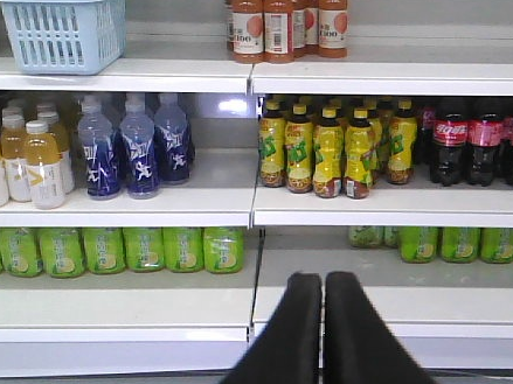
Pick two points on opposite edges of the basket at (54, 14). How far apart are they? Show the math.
Physical size ≈ 23.9 cm
Opposite edges: (1, 14), (123, 16)
Size in the image = √((123 - 1)² + (16 - 14)²) = 122 px
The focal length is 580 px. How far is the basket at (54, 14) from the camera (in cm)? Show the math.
Depth = focal length · physical size / size in the image = 580 · 23.9 / 122 = 113.6 cm
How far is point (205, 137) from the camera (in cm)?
157.3
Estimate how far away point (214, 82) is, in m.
1.139
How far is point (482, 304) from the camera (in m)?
1.392
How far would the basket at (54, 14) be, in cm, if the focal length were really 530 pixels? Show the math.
Depth = focal length · physical size / size in the image = 530 · 23.9 / 122 = 103.8 cm
